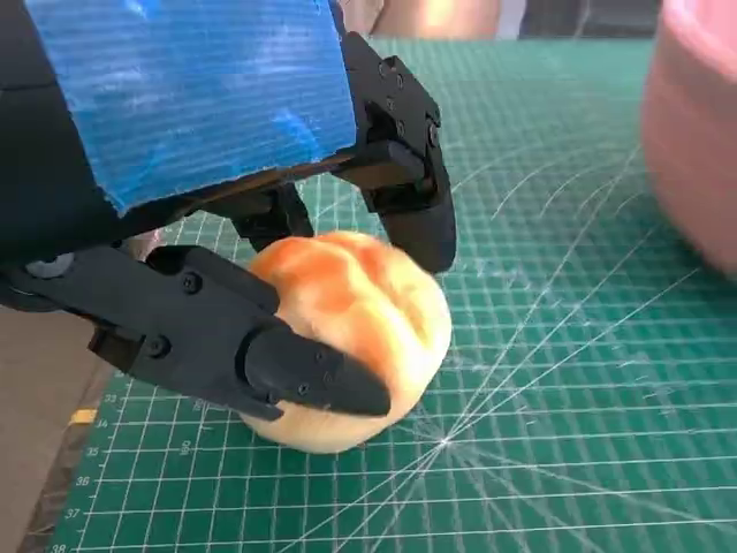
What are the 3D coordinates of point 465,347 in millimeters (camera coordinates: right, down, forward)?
(40, 28, 185)

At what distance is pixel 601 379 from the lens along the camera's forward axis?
0.581ft

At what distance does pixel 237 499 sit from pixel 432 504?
0.062 m

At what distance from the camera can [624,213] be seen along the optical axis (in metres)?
0.245

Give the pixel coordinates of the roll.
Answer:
[363,304]

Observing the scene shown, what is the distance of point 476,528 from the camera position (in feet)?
0.460

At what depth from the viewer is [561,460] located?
0.155 metres

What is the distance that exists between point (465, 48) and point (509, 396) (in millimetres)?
322

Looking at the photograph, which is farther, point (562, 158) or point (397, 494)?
point (562, 158)

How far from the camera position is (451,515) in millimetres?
142

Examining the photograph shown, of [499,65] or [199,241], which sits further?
[499,65]

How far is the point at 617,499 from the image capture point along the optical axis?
0.484 feet

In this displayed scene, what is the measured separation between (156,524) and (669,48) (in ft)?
0.810

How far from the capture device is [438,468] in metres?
0.152

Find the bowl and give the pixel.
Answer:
(697,138)

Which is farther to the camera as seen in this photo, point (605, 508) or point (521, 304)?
point (521, 304)

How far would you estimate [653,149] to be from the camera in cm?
19.4

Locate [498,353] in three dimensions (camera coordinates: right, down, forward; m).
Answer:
(0.053, 0.030, 0.183)

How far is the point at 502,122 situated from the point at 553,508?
242 millimetres
